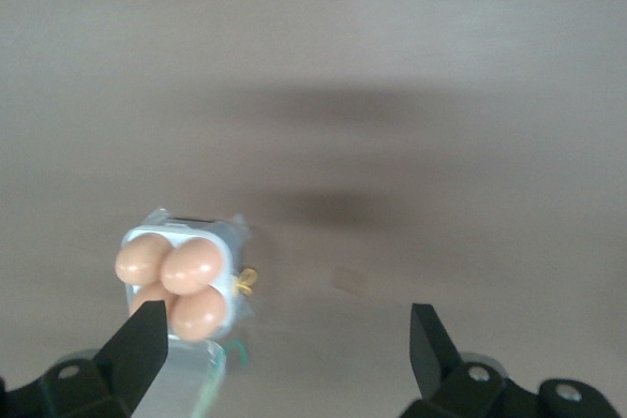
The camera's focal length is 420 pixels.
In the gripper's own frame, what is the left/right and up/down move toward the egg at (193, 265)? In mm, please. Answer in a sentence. You'd move 90 mm left and 43 mm down.
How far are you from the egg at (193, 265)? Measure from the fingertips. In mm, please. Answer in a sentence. That's about 195 mm.
